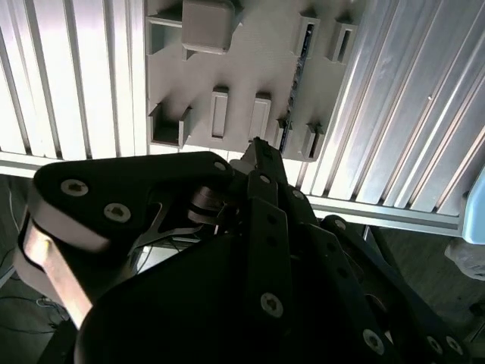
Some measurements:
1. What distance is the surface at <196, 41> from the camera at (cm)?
Roughly 17.9 centimetres.
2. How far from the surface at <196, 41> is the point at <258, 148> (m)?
Roughly 0.077 metres.
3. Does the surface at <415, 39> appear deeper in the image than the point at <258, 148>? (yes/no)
Yes.
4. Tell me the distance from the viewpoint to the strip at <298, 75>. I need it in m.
Roughly 0.304 metres.
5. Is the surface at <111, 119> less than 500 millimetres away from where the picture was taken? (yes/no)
Yes.
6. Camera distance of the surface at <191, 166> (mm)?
Roughly 108 millimetres.
